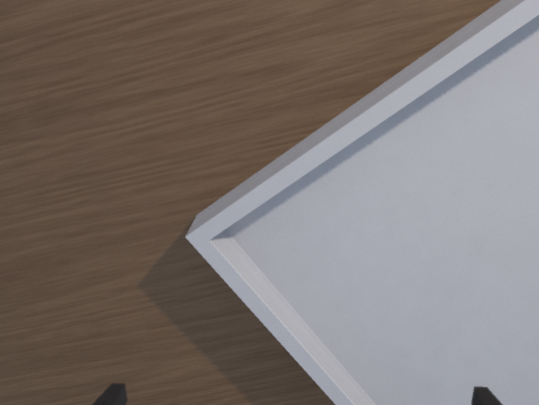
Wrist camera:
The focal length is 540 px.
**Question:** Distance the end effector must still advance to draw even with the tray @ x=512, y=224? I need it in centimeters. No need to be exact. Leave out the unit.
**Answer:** 15

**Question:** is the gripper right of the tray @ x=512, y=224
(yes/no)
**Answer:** no

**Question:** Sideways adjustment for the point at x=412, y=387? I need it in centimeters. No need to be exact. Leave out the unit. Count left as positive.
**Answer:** -6

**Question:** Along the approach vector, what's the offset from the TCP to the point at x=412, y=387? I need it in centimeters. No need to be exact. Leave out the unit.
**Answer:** 15

